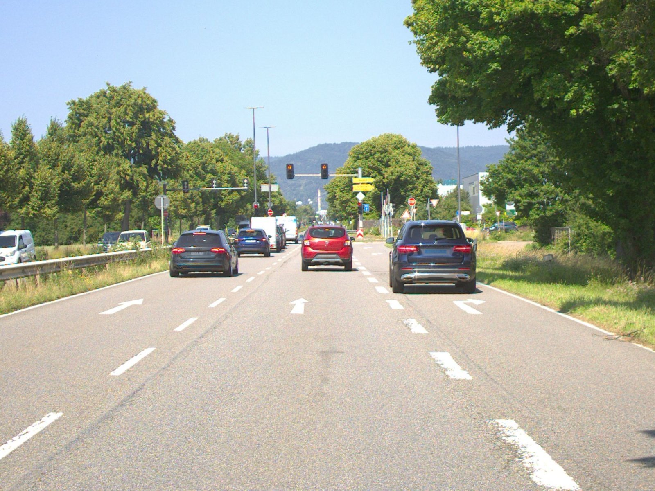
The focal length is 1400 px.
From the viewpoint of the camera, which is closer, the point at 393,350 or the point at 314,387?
the point at 314,387

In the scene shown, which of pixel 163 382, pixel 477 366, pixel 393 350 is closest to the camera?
pixel 163 382

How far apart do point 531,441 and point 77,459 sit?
3182mm

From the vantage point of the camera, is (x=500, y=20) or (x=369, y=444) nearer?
(x=369, y=444)

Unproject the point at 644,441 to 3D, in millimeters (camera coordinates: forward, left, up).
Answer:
(9913, -2242, -1379)

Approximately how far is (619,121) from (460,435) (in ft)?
80.8

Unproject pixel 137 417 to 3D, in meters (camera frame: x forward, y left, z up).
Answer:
(11.10, 1.50, -1.35)

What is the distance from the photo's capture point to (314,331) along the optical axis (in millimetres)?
20016

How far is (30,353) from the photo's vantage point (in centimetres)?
1654

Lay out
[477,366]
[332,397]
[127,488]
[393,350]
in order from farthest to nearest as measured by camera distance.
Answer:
1. [393,350]
2. [477,366]
3. [332,397]
4. [127,488]

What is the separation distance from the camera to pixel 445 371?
14777 millimetres

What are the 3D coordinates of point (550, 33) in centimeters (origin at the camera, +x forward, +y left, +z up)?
(3168, -505, 476)

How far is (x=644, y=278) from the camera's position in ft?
111

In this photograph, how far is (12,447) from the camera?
9560 mm

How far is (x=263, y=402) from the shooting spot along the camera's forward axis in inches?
475

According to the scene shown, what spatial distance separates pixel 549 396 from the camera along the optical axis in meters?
12.6

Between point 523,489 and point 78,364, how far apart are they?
818 centimetres

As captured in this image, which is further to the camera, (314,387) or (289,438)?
(314,387)

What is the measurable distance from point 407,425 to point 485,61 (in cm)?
2257

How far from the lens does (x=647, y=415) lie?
11324mm

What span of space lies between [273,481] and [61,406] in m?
3.96

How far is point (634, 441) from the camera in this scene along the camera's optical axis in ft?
32.7

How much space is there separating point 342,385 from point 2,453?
4.62 meters
